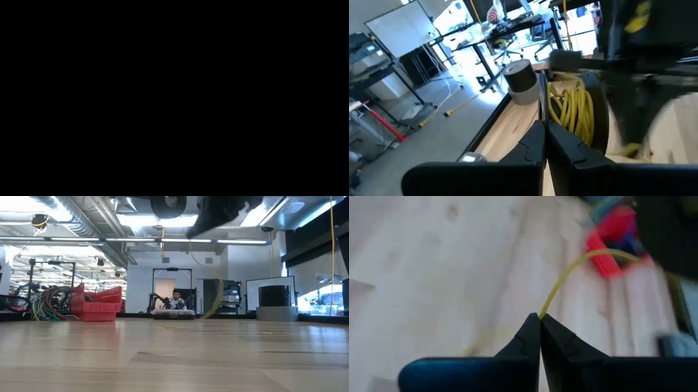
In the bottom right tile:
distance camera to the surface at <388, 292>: 0.24 metres
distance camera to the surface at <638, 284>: 0.43 metres
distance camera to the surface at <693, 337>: 0.40 metres
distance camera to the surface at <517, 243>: 0.35 metres
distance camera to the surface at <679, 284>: 0.46 metres
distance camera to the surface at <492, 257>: 0.32 metres
